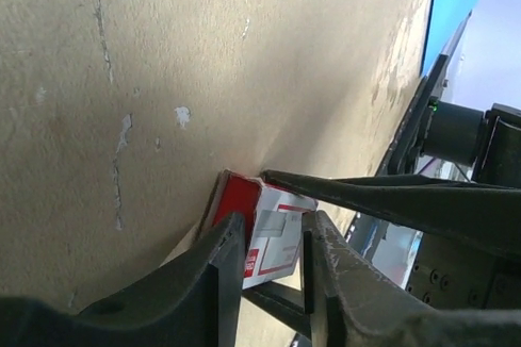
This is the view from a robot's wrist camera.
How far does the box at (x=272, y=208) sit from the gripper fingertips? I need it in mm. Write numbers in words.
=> fifteen millimetres
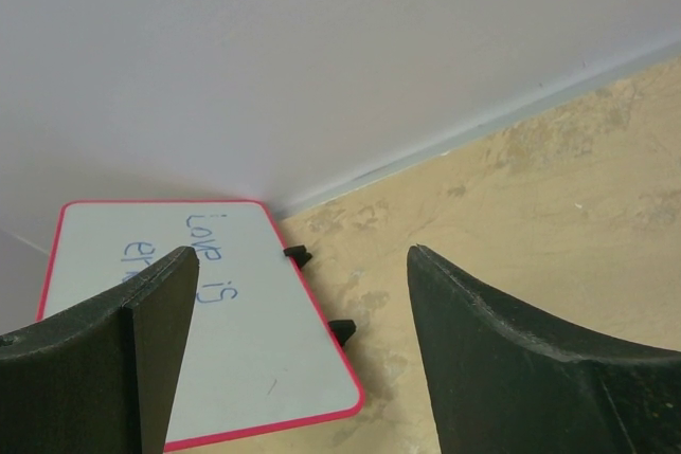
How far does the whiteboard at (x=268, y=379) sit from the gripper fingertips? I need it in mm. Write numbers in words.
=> three hundred twenty-five millimetres
